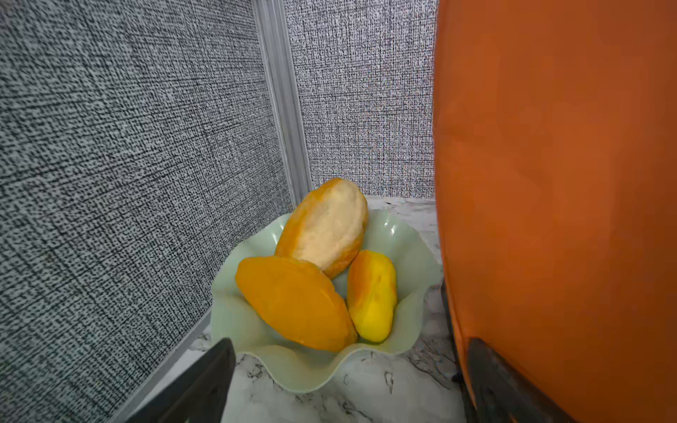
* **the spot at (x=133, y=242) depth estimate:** 263 millimetres
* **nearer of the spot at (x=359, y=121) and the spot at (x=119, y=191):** The spot at (x=119, y=191)
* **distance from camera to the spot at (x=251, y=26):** 417 millimetres
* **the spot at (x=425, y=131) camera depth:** 453 millimetres
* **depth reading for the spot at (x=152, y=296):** 279 millimetres
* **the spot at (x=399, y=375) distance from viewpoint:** 201 millimetres
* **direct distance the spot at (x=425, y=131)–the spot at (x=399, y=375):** 390 millimetres
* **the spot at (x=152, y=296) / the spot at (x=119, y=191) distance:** 118 millimetres
